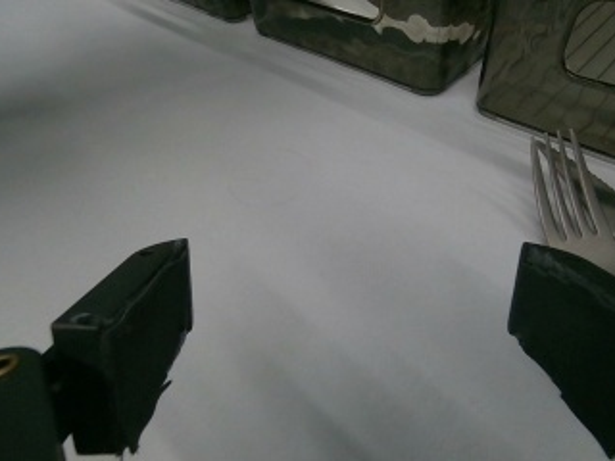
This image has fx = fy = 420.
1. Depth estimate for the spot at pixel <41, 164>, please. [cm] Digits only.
22.7
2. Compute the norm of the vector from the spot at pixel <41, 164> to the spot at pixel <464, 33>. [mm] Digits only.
233
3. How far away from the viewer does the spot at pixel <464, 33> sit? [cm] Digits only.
20.7
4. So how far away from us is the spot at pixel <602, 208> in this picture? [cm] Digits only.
15.7
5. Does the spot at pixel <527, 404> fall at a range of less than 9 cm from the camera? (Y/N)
N.
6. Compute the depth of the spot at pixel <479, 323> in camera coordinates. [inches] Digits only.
5.4
